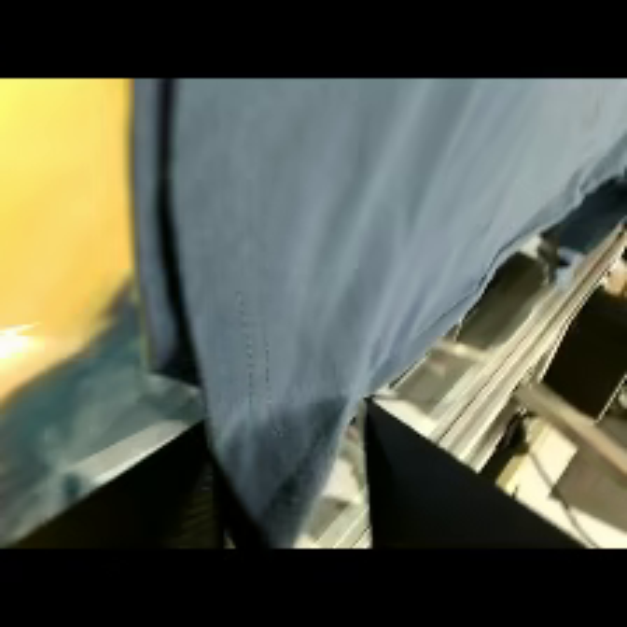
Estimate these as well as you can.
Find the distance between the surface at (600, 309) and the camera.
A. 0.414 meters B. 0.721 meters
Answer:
B. 0.721 meters
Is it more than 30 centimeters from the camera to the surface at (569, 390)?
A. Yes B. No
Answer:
A. Yes
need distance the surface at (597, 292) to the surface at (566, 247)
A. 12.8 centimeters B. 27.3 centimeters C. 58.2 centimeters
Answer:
B. 27.3 centimeters
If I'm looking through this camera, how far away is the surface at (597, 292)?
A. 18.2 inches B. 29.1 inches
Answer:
B. 29.1 inches
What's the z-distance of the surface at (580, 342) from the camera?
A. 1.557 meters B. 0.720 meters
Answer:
B. 0.720 meters
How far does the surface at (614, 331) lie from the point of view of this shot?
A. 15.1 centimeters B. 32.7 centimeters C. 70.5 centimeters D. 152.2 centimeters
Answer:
C. 70.5 centimeters
